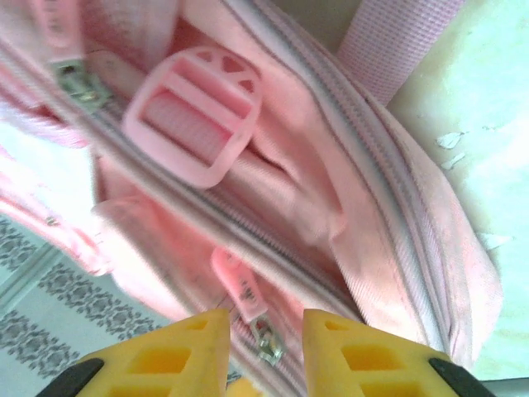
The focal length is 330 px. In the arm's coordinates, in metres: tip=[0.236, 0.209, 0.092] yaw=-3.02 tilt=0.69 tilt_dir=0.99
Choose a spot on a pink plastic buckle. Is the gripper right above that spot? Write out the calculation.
Pink plastic buckle: pixel (192, 115)
Going straight down, the gripper lands at: (320, 219)
Gap right in the picture ≈ -0.043 m
Gap up in the picture ≈ 0.033 m
Picture right, in the arm's axes = (cos(yaw), sin(yaw)) = (cos(-3.02), sin(-3.02)) = (-0.993, -0.121)
Picture up, in the arm's axes = (-sin(yaw), cos(yaw)) = (0.121, -0.993)
Move = gap right × picture right + gap up × picture up = -0.043 × (-0.993, -0.121) + 0.033 × (0.121, -0.993) = (0.047, -0.028) m
Target = tip + move = (0.236, 0.209) + (0.047, -0.028) = (0.283, 0.181) m
Distance to move = √(0.047² + (-0.028)²) = 0.055 m
Lined up (within 0.02 m)? 0.055 ≥ 0.02, so no
